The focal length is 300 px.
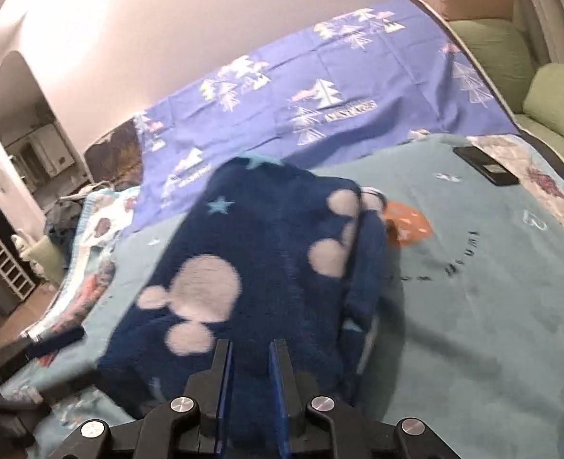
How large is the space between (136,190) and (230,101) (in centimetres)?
60.5

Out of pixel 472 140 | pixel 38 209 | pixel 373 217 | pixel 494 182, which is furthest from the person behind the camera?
pixel 38 209

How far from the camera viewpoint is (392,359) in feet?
0.596

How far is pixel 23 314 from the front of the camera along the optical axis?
2.465 metres

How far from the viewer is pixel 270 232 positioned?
0.203m

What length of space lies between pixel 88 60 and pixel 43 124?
2350mm

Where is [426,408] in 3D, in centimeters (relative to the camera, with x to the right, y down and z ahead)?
(9.2, 10.4, 14.1)

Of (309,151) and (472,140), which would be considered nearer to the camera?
(472,140)

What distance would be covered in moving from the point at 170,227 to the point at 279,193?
1.529 ft

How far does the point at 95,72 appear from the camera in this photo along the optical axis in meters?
1.362

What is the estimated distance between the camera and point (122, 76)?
136.1 cm

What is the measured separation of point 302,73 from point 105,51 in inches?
47.75

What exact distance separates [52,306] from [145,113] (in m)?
1.036

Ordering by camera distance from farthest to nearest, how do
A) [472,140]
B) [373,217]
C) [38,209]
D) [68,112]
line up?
[38,209]
[68,112]
[472,140]
[373,217]

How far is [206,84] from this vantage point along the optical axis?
4.096 feet

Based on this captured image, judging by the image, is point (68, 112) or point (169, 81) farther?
point (68, 112)

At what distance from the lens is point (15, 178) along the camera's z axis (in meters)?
2.042

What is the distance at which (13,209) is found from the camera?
7.264 ft

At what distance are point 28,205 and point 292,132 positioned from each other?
2845mm

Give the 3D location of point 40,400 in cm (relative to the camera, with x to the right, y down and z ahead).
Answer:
(-14.1, 9.5, 10.8)

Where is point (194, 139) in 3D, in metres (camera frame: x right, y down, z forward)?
(-0.367, -0.401, 1.211)

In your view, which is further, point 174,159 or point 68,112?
point 68,112

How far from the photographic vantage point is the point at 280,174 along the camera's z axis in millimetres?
272
